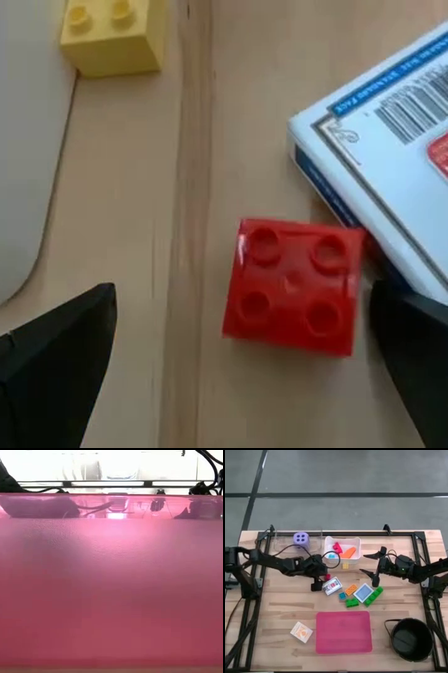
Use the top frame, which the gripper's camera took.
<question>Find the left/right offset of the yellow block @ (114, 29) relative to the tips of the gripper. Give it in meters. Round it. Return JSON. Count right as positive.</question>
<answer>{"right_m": -0.04}</answer>
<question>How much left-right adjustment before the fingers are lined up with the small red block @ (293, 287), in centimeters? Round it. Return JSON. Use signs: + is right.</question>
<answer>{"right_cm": 1}</answer>
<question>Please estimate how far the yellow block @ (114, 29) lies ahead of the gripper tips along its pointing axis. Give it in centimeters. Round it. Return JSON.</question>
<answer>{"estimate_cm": 6}</answer>
